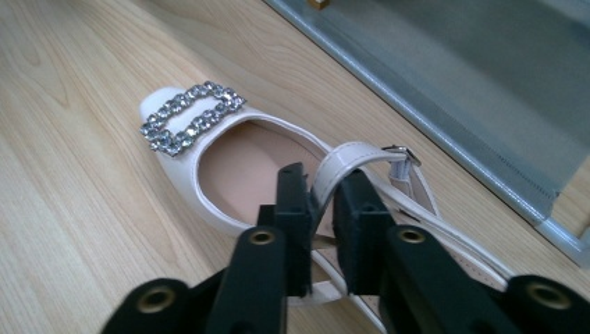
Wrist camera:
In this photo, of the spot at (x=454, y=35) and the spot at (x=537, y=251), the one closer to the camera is the spot at (x=537, y=251).
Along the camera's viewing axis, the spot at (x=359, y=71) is 23.9 cm out.
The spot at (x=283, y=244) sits 6.8 cm from the camera.
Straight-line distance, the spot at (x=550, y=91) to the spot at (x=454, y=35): 9.0 cm.
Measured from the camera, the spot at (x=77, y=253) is 17.5 cm away.
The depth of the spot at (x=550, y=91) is 24.8 cm.
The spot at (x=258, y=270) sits 6.0 cm from the camera.
